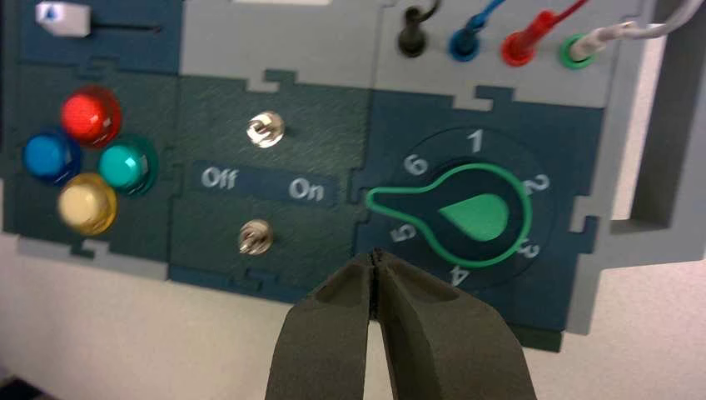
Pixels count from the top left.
**Question:** Give the pixel coordinates of a knob.
**Answer:** x=475, y=215

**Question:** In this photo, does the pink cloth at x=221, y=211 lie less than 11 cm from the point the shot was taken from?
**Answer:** I can't tell, because I don't see any pink cloth.

